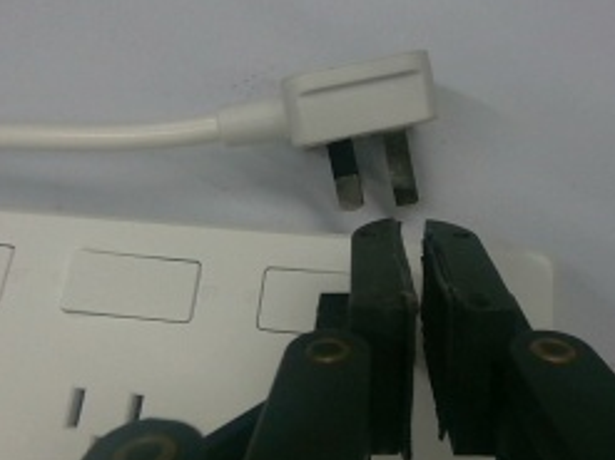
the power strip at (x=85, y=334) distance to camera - 122 mm
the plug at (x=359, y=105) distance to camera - 121 mm
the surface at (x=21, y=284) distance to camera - 127 mm
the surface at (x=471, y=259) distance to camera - 80 mm
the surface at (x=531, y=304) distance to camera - 111 mm
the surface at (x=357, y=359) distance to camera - 68 mm
